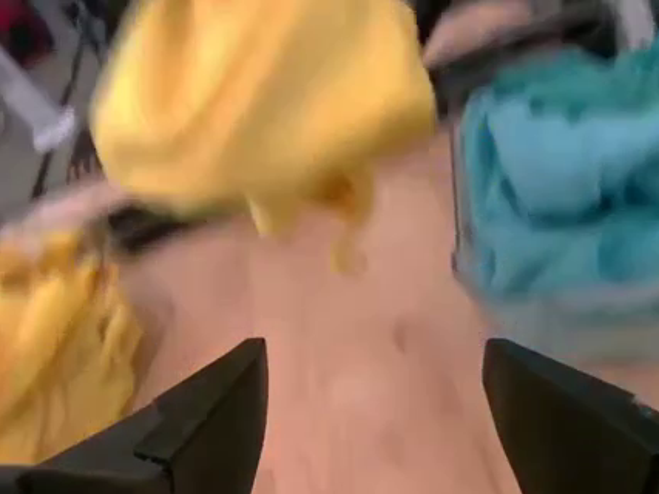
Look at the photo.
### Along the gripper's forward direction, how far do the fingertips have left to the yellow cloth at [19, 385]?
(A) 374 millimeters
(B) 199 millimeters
(B)

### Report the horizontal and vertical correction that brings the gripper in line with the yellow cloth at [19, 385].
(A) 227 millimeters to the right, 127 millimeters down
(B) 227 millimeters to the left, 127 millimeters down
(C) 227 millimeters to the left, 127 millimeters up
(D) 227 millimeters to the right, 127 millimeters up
(B)

